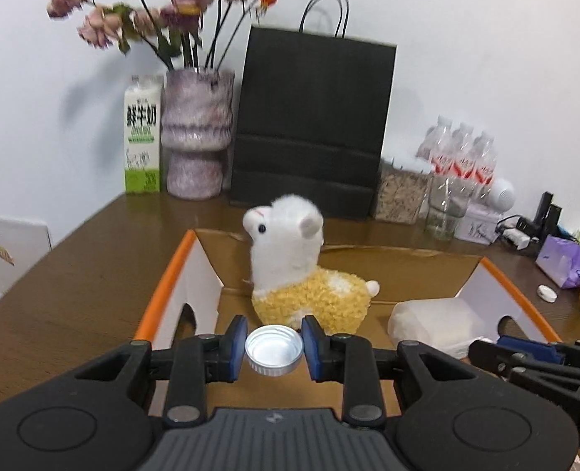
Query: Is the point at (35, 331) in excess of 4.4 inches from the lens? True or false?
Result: True.
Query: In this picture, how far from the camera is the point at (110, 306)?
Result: I'd say 10.7 inches.
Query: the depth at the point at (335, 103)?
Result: I'd say 19.3 inches.
